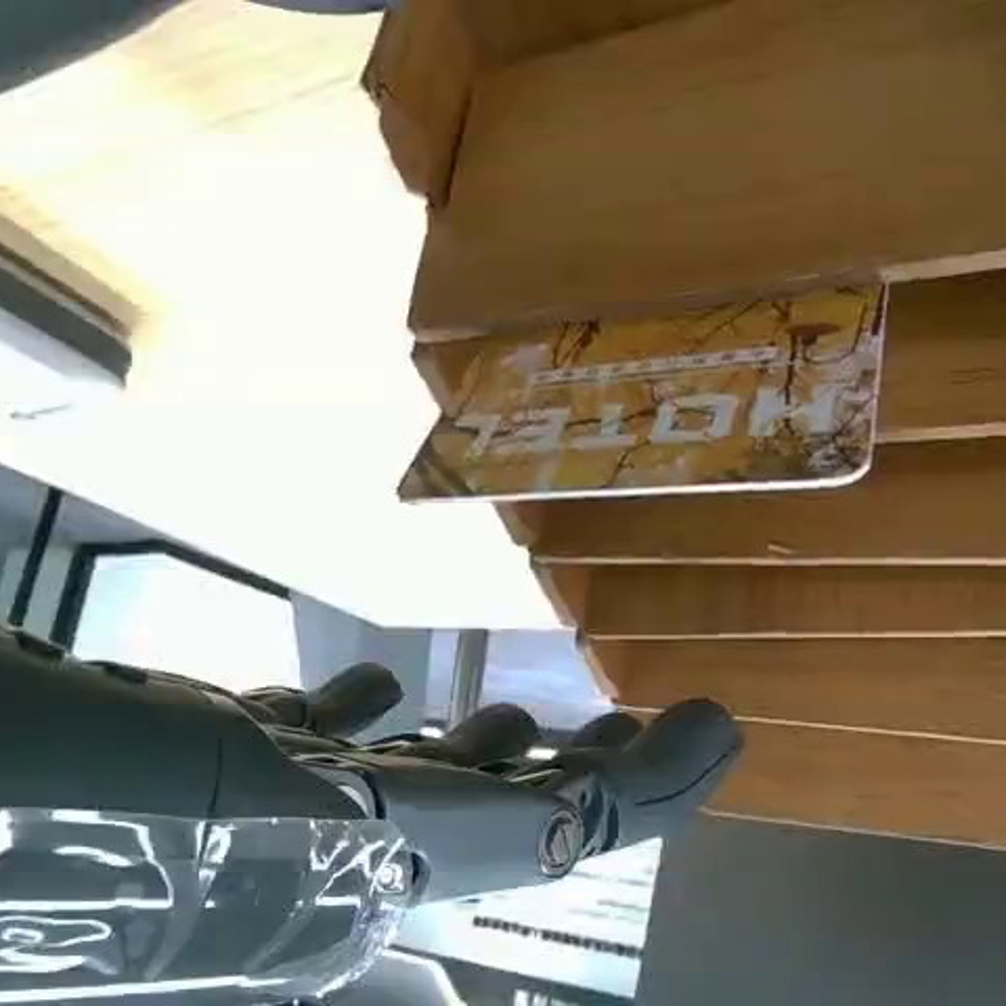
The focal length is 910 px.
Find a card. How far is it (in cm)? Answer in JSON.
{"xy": [663, 401], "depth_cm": 10.0}
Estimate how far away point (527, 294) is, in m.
0.122
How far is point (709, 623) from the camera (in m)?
0.167
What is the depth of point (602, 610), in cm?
17.9
